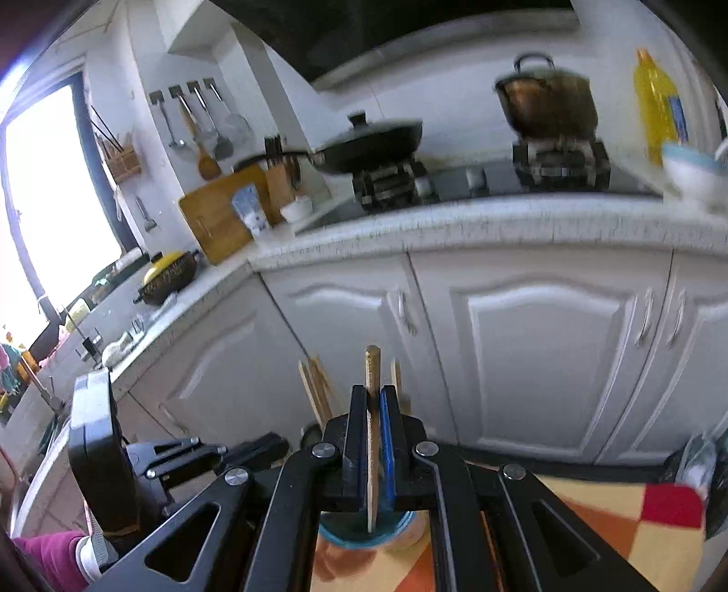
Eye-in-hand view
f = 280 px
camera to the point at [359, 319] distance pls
About 24.8 in.
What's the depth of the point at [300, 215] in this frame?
About 33.1 in.
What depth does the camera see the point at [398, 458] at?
About 3.0 in.
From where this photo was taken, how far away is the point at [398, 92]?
About 27.1 in.
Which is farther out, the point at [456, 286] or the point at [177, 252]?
The point at [177, 252].
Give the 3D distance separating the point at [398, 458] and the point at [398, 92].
About 39.9 in.
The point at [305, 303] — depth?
About 27.5 in.
